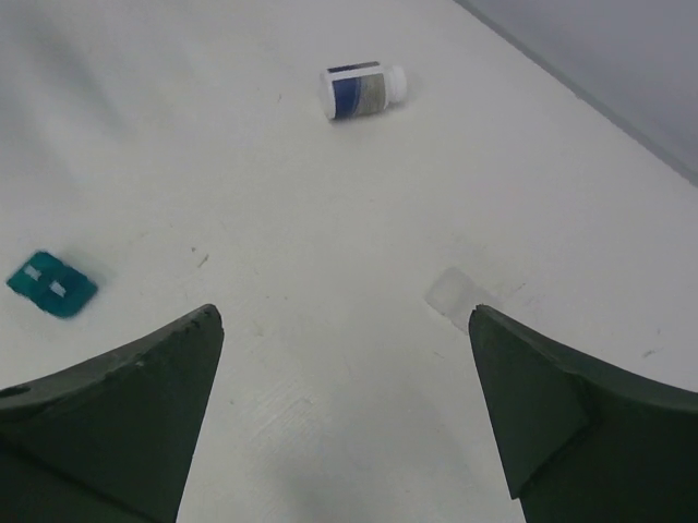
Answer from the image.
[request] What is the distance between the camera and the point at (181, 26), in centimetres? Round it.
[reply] 53 centimetres.
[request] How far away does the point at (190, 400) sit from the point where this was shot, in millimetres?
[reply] 120 millimetres.
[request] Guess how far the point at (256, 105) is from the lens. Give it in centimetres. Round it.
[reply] 48 centimetres.
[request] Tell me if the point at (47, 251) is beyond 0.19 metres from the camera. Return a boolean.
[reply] True
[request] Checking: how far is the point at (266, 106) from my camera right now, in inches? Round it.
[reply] 19 inches.
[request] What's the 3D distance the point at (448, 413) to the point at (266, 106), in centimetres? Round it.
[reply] 37 centimetres.
